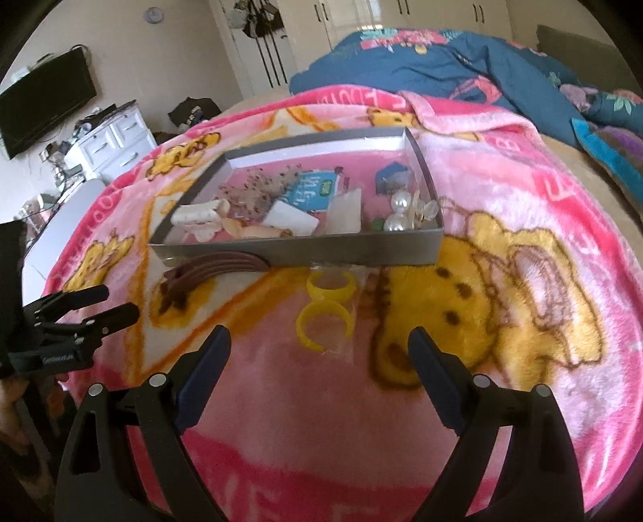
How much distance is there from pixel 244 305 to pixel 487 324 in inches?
7.32

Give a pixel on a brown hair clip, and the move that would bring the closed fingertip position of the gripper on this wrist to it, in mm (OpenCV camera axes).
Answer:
(209,273), offset (-106, -27, 89)

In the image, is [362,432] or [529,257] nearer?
[362,432]

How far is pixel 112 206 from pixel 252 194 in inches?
19.62

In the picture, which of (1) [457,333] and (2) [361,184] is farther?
(2) [361,184]

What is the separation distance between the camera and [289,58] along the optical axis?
2287mm

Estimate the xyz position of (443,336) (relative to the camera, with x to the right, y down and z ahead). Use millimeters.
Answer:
(81, 47, 142)

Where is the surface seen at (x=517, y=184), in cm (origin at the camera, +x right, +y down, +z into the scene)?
(24.0, -9.7, 21.5)

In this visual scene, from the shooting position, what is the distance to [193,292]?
0.217 meters

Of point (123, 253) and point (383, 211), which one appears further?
point (123, 253)

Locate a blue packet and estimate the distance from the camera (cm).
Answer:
[314,193], 28.0 cm

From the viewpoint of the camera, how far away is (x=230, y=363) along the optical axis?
0.528ft

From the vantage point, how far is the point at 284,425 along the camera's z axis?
0.411 ft

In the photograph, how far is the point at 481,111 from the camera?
1.063 ft

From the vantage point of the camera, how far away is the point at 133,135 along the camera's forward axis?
107.3cm

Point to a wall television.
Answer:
(44, 105)

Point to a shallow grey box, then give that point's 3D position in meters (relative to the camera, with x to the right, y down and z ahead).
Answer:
(322, 245), at (0.002, -0.014, 0.191)

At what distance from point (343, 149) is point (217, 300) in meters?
0.277

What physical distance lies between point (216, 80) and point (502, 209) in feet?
10.572

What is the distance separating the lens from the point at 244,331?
0.584 ft

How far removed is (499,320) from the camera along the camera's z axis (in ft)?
0.437
